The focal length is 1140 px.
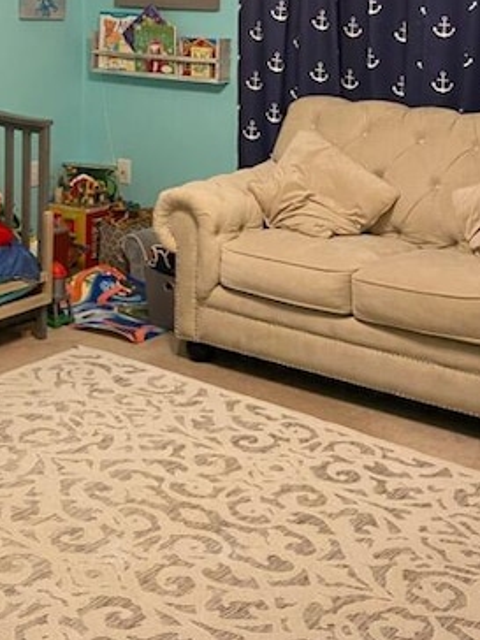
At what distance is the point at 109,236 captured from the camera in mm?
4994

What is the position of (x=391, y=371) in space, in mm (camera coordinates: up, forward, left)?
(-161, 3780, -487)

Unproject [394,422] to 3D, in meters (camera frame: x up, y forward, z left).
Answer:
(-0.33, 3.82, -0.50)

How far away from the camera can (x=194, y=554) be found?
2.91 m

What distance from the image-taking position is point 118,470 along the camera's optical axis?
10.9 feet

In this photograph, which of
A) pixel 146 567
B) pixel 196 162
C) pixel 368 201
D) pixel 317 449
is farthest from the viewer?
pixel 196 162

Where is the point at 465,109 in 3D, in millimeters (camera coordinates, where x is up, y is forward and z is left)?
(808, 4370, -866)

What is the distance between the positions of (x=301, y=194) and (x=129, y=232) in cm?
100

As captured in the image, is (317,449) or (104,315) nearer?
(317,449)

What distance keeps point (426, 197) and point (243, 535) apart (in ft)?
5.58

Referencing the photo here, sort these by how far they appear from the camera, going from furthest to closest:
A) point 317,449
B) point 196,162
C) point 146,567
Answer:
1. point 196,162
2. point 317,449
3. point 146,567

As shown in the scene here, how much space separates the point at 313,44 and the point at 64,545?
253cm

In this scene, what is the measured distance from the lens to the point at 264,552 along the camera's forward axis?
2.94m

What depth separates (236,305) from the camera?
4055 millimetres

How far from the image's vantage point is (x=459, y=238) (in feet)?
13.5

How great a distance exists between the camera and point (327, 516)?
314cm

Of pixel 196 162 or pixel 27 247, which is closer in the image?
pixel 27 247

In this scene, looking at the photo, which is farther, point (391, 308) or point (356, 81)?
point (356, 81)

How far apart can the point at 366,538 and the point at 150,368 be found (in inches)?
52.5

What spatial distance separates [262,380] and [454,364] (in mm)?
761

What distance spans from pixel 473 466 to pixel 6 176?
2035 millimetres

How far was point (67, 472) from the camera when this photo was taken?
329 centimetres

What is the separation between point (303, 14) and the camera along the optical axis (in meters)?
4.62
